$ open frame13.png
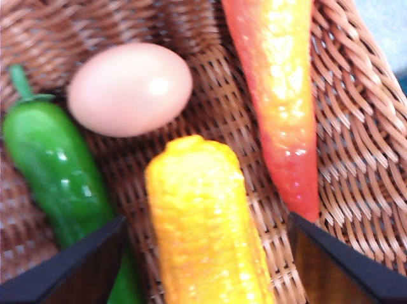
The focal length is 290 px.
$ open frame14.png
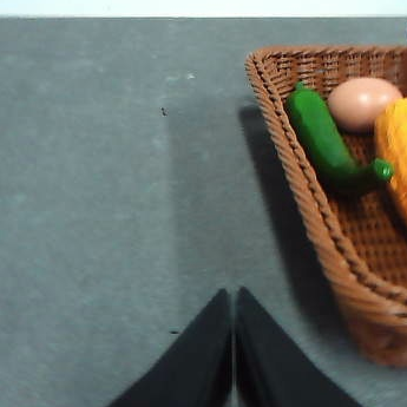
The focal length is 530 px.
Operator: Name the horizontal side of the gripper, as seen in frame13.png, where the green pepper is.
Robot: left
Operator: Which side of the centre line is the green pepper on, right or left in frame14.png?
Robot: right
